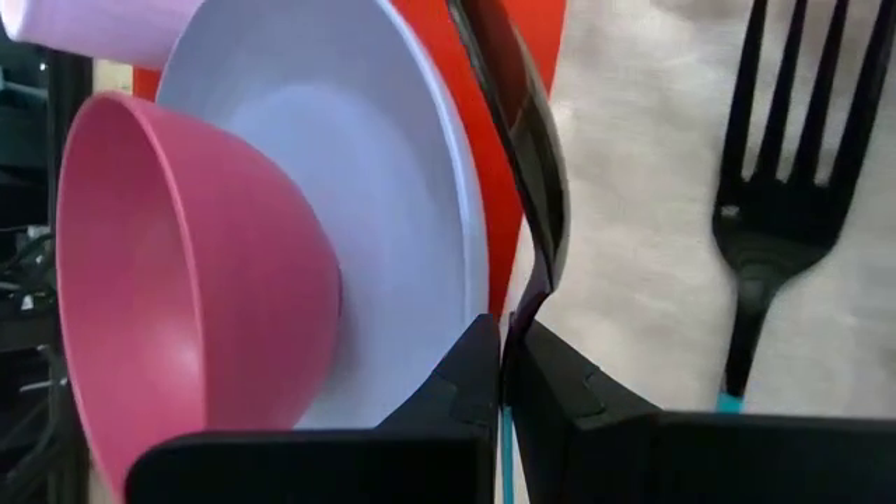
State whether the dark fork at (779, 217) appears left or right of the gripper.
The answer is right.

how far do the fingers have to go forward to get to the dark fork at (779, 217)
Roughly 0.8 cm ahead of the tips.

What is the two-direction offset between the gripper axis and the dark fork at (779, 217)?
The gripper should go 6.7 cm to the right and 2.6 cm up.

